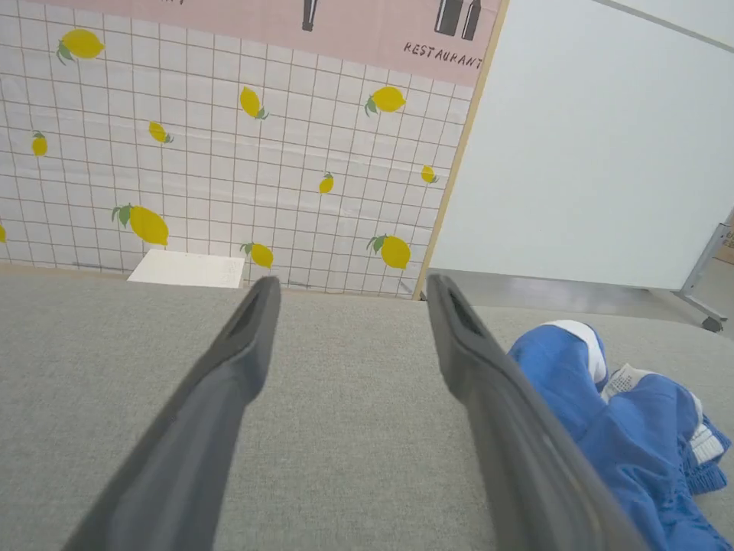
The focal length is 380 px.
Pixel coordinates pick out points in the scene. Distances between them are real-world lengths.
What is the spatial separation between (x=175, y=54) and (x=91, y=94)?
0.185 metres

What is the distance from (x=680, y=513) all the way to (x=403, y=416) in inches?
6.58

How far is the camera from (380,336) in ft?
1.231

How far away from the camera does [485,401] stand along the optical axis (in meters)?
0.075

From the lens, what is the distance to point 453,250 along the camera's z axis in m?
1.196

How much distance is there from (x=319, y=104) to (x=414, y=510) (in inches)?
29.10

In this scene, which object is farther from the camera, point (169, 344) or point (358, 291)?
point (358, 291)

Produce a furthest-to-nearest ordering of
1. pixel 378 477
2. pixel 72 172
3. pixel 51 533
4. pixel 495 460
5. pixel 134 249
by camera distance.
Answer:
1. pixel 134 249
2. pixel 72 172
3. pixel 378 477
4. pixel 51 533
5. pixel 495 460

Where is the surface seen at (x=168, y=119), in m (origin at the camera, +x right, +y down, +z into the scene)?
(-0.401, -0.318, 0.709)

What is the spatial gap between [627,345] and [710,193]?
120.9cm

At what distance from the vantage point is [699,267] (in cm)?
138.4

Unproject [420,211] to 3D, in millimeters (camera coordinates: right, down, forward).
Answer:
(129, -159, 923)

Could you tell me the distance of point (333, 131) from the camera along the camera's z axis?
2.591 ft

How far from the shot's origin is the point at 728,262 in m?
2.236

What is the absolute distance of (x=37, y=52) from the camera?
0.603 meters

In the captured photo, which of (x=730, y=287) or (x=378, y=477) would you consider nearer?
(x=378, y=477)

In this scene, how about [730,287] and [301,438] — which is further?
[730,287]

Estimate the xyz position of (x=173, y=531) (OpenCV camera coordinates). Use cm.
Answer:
(-2.8, 3.7, 5.1)

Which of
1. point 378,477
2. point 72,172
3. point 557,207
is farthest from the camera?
point 557,207

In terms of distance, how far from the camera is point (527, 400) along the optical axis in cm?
7.0

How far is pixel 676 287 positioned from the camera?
1.459 metres

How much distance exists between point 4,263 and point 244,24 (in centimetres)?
77.9

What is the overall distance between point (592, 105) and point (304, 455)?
3.908ft
